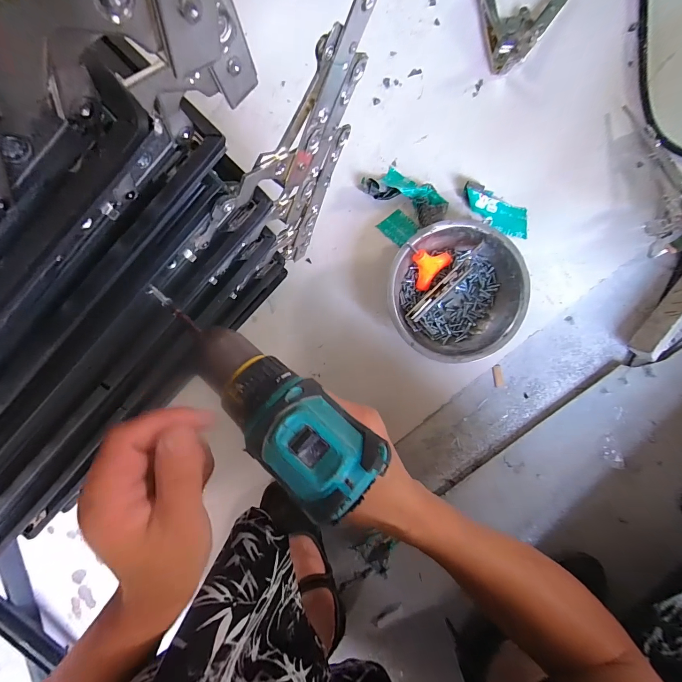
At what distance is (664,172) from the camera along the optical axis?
1.458ft

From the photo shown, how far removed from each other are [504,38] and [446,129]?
136mm

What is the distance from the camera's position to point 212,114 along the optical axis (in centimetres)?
50.7

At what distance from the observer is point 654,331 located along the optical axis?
0.452 metres

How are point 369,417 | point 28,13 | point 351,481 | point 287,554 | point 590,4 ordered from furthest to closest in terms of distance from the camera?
point 590,4 > point 287,554 > point 369,417 > point 351,481 > point 28,13

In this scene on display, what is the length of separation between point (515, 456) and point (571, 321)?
8.57 inches

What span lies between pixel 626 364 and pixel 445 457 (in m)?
0.295

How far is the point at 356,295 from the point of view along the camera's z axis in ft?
1.664

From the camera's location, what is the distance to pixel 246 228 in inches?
9.57

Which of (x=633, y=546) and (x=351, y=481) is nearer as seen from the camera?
(x=351, y=481)

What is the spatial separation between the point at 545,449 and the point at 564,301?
22.1 centimetres

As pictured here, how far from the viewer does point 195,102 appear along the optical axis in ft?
1.587

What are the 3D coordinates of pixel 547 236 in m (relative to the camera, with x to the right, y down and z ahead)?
(0.311, -0.156, 0.498)

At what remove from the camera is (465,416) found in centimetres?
50.8

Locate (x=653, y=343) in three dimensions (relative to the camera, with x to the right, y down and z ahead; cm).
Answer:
(41.8, 0.3, 44.4)

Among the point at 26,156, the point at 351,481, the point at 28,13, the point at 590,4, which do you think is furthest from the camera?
the point at 590,4

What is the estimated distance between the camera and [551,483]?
0.493 m

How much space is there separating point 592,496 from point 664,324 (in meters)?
0.264

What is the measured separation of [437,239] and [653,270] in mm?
320

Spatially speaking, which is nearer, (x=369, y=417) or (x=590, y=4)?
(x=369, y=417)

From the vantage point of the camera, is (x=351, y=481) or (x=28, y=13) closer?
(x=28, y=13)

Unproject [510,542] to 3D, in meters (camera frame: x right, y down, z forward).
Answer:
(0.140, 0.166, 0.272)

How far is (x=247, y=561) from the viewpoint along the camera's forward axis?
0.795ft
